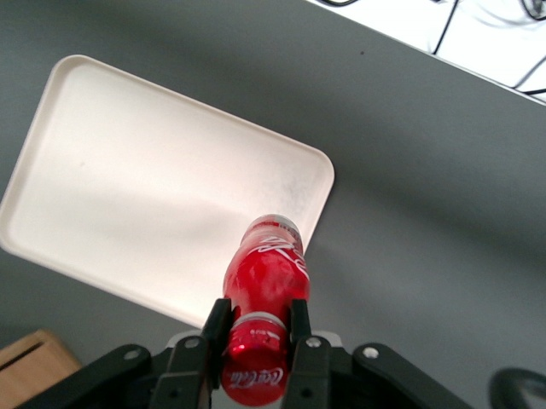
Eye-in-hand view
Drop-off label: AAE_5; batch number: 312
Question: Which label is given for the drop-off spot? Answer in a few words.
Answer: AAE_5

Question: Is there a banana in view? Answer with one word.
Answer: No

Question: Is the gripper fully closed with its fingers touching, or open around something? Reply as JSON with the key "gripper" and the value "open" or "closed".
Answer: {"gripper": "open"}

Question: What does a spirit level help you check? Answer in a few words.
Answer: Whether a surface is level

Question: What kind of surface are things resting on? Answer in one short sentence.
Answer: Things are resting on a plain grey surface.

Question: please estimate depth for the cream-white tray at [146, 182]
Roughly is fine.
Answer: Approximately 0.43 metres.

Question: Can you tell how far pixel [432, 324] is from the camera? Roughly is fine.
Answer: Pixel [432, 324] sits about 0.44 metres away.

